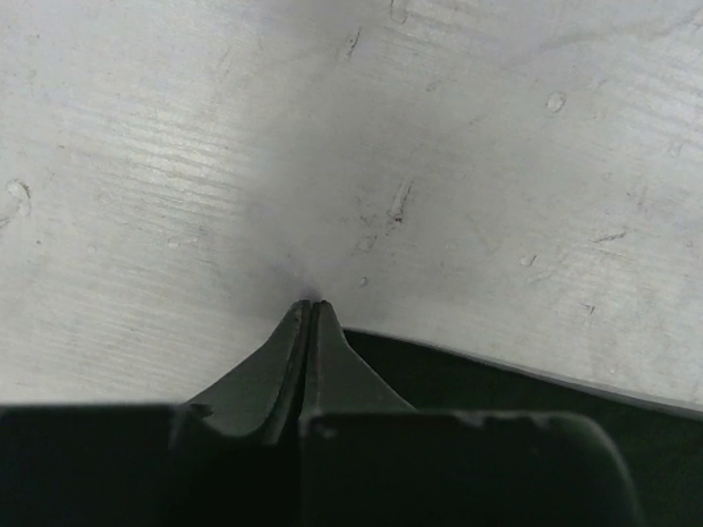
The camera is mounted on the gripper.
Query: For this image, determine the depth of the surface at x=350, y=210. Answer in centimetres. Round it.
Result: 14
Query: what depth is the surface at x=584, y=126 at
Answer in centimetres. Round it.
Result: 13
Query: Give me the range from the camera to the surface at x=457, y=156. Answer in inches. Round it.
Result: 5
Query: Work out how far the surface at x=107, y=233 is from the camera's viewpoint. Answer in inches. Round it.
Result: 5
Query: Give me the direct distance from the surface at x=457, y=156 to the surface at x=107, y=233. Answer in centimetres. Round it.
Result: 9
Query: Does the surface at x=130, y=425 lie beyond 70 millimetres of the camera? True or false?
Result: false
